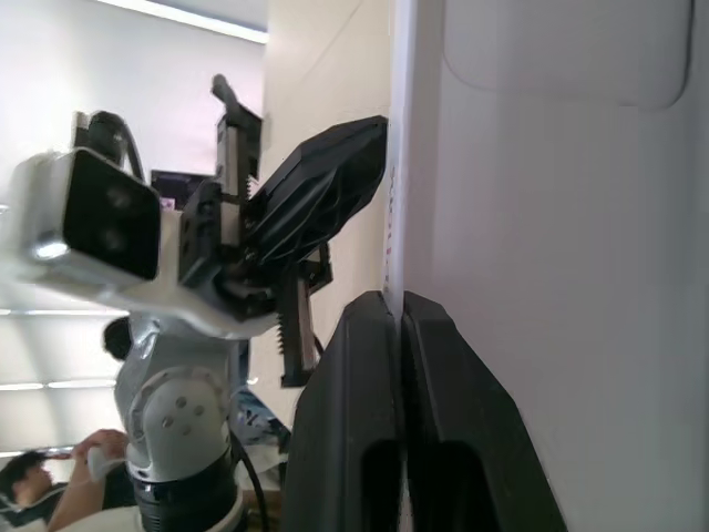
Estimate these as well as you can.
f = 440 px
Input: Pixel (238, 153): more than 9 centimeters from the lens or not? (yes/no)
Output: yes
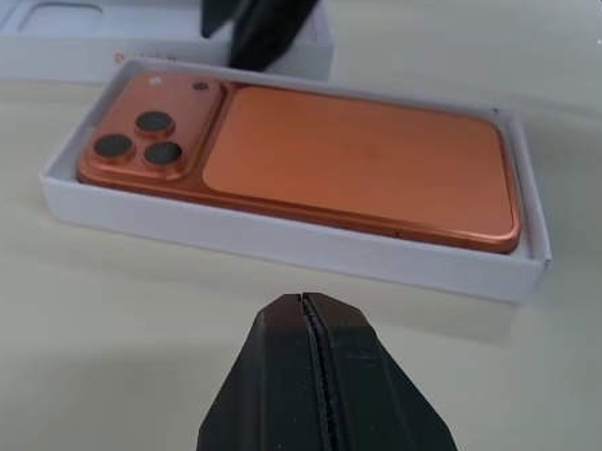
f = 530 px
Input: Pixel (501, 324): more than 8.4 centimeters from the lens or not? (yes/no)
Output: yes
